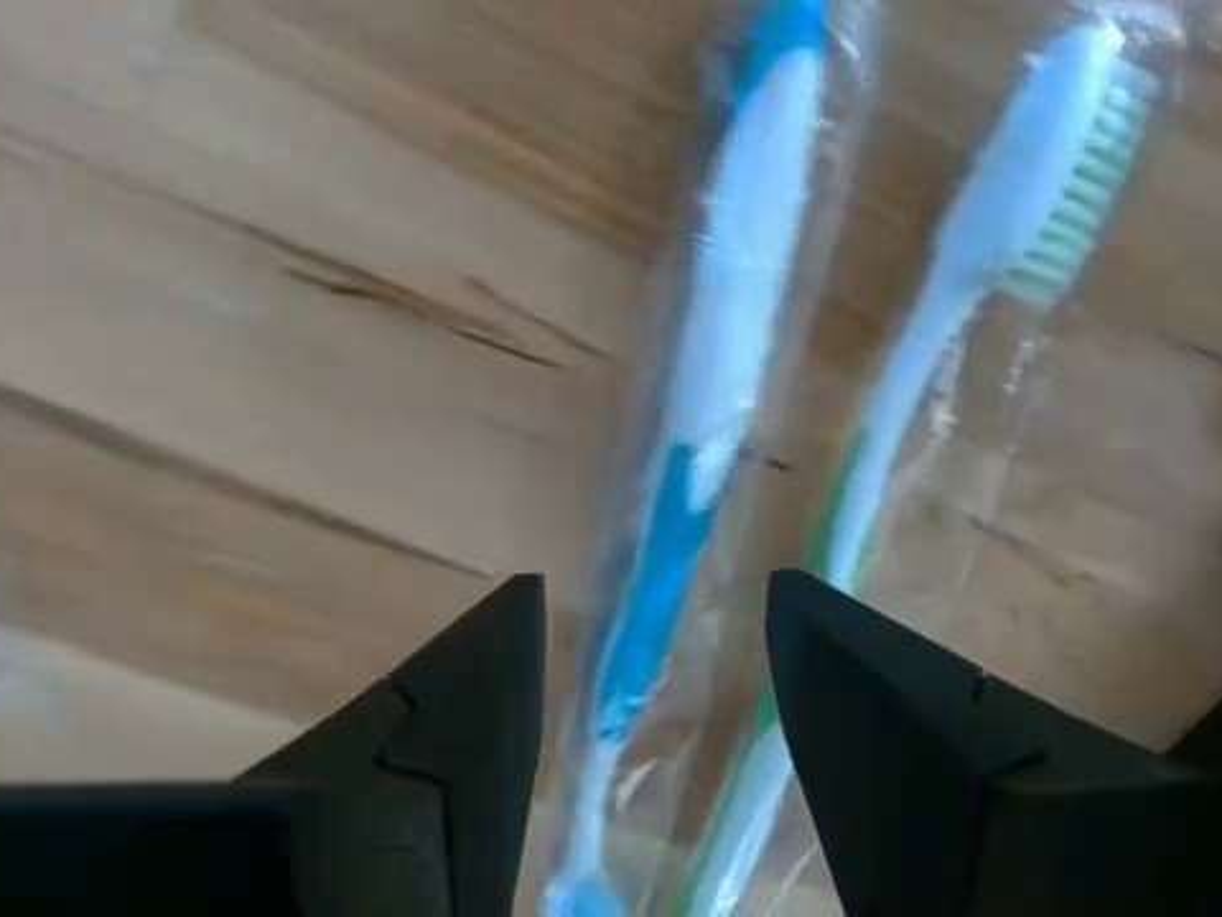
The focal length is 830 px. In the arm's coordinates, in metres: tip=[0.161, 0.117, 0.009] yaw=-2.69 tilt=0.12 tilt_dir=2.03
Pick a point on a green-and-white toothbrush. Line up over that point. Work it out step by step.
Green-and-white toothbrush: at (981, 281)
Spot straight below the gripper: (665, 554)
Error right in the image ≈ 0.040 m
Error up in the image ≈ 0.038 m
Image right, in the arm's axes = (cos(yaw), sin(yaw)) = (cos(-2.69), sin(-2.69)) = (-0.900, -0.436)
Image up, in the arm's axes = (-sin(yaw), cos(yaw)) = (0.436, -0.900)
Move = error right × image right + error up × image up = 0.040 × (-0.900, -0.436) + 0.038 × (0.436, -0.900) = (-0.019, -0.052) m
Target = tip + move = (0.161, 0.117) + (-0.019, -0.052) = (0.142, 0.065) m
Length of the move = √((-0.019)² + (-0.052)²) = 0.055 m
Lined up before moving (within 0.02 m)? 0.055 ≥ 0.02, so no
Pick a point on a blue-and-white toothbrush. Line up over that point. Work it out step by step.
Blue-and-white toothbrush: at (709, 383)
Spot straight below the gripper: (665, 554)
Error right in the image ≈ 0.005 m
Error up in the image ≈ 0.026 m
Image right, in the arm's axes = (cos(yaw), sin(yaw)) = (cos(-2.69), sin(-2.69)) = (-0.900, -0.436)
Image up, in the arm's axes = (-sin(yaw), cos(yaw)) = (0.436, -0.900)
Move = error right × image right + error up × image up = 0.005 × (-0.900, -0.436) + 0.026 × (0.436, -0.900) = (0.007, -0.026) m
Target = tip + move = (0.161, 0.117) + (0.007, -0.026) = (0.168, 0.091) m
Length of the move = √(0.007² + (-0.026)²) = 0.027 m
Lined up before moving (within 0.02 m)? 0.027 ≥ 0.02, so no
